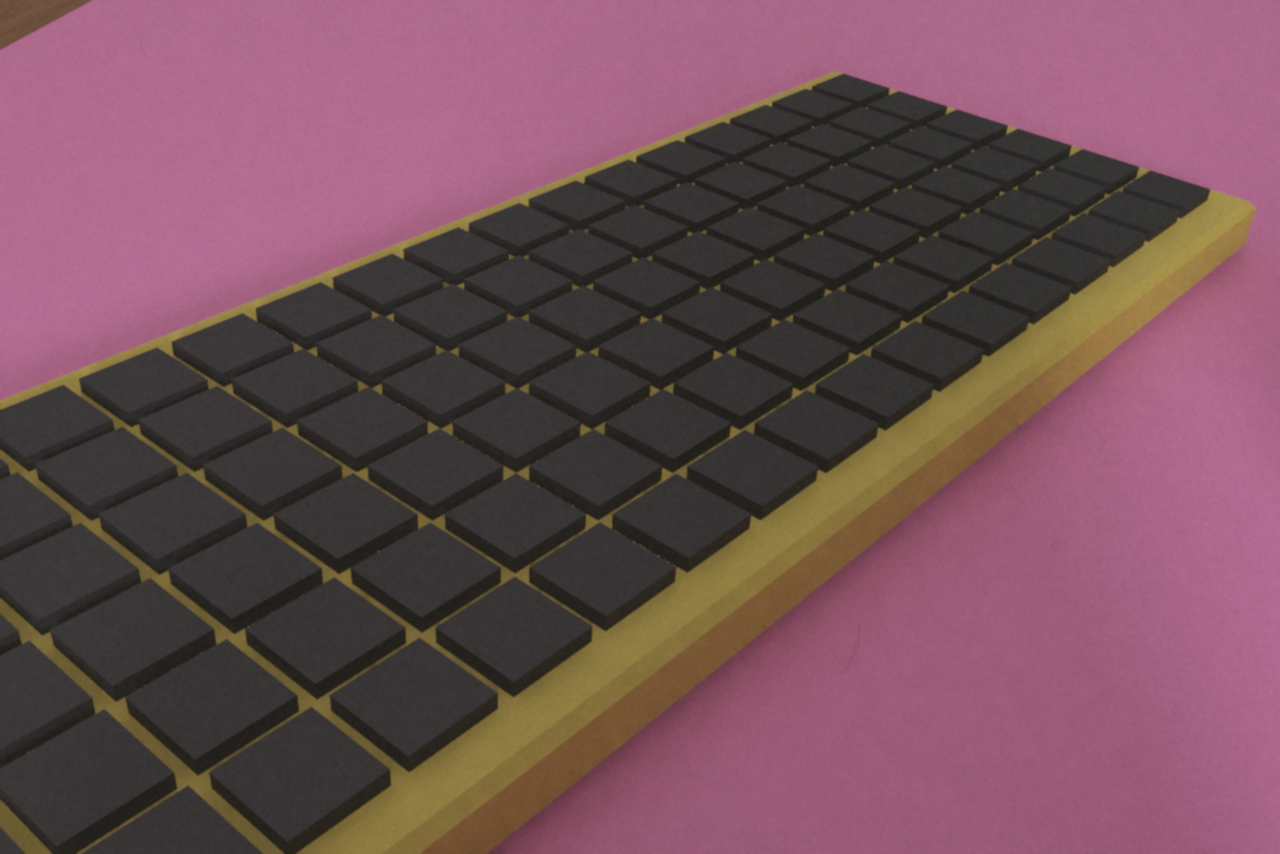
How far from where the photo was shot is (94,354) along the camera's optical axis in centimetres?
29.0

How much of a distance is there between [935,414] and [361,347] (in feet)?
0.357

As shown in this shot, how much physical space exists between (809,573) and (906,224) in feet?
0.408

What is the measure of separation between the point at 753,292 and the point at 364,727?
5.50 inches

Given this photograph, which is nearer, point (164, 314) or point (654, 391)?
point (654, 391)

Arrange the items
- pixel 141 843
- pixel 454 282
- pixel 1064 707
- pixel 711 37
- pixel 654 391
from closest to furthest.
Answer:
pixel 141 843 < pixel 1064 707 < pixel 654 391 < pixel 454 282 < pixel 711 37

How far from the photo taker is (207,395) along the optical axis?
248mm

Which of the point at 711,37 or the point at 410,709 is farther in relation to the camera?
the point at 711,37

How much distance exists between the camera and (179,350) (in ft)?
0.861

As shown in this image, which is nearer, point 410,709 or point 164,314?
point 410,709

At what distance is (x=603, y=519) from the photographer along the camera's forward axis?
9.01 inches

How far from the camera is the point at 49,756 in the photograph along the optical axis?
17.7 cm

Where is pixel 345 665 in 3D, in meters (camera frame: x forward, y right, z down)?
(0.193, -0.041, 0.033)

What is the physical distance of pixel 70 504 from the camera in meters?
0.225

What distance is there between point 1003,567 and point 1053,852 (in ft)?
0.207

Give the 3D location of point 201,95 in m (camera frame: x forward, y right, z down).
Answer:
(0.414, -0.130, -0.098)

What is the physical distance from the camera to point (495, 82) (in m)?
0.436

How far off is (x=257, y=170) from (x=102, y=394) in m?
0.140

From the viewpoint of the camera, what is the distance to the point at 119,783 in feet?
0.571

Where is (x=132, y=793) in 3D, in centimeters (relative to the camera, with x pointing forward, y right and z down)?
(17.3, -6.3, 4.5)

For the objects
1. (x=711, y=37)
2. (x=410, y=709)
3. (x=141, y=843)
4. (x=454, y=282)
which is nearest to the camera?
(x=141, y=843)

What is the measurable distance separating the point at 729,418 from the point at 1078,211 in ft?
0.441

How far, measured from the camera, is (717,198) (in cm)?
33.0
